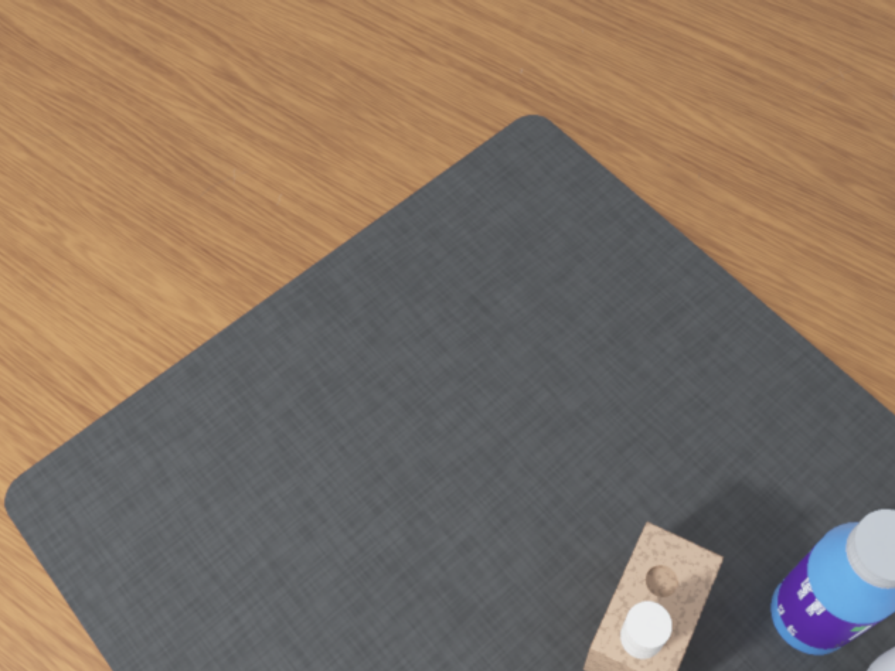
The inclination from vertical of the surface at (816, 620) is 0 deg.
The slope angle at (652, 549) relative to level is 0 deg.
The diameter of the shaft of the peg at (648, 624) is 2.0 centimeters.
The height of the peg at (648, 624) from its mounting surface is 2.8 centimeters.
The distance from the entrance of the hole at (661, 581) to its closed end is 0.6 centimeters.
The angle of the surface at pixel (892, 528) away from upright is 90 deg.
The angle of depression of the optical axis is 62 deg.
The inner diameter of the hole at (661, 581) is 1.5 centimeters.
